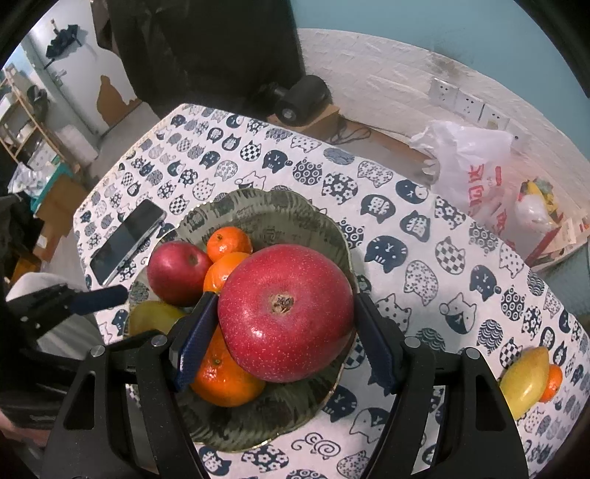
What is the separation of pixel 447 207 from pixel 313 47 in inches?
31.07

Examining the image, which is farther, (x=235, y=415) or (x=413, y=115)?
(x=413, y=115)

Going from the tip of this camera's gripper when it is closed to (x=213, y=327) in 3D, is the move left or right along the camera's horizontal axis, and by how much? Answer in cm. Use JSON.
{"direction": "left", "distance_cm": 3.7}

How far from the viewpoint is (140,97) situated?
0.61 meters

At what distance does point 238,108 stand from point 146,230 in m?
0.56

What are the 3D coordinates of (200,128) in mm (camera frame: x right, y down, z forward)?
(-171, -222, 396)

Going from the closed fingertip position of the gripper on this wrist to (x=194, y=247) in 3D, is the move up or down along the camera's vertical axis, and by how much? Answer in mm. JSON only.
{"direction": "up", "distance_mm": 28}

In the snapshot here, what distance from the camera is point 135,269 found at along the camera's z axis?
281 millimetres

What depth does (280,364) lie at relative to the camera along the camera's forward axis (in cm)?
8.4

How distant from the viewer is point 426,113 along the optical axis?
0.54 m

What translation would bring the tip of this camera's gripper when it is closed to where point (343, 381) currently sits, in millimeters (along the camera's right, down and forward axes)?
(48, 84, 30)

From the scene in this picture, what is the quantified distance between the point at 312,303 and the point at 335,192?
0.19 m

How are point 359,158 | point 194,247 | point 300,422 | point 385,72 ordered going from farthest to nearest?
point 385,72, point 359,158, point 194,247, point 300,422

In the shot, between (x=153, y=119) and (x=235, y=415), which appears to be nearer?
(x=235, y=415)

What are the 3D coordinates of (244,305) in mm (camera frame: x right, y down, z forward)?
(-17, 28, 92)

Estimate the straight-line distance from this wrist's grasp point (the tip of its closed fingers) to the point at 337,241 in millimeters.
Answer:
67

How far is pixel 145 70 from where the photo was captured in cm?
46.5

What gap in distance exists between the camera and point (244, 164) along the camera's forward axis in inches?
12.83

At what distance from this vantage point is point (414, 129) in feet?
2.06

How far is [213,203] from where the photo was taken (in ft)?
1.00

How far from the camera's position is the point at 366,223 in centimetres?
22.8

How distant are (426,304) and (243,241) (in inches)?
7.45

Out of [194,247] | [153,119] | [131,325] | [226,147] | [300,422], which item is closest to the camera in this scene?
[300,422]

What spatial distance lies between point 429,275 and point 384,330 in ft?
0.47

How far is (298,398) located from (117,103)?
107.71 inches

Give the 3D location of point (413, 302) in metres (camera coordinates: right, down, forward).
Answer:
(0.117, 0.058, 0.178)

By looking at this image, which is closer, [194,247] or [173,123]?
[194,247]
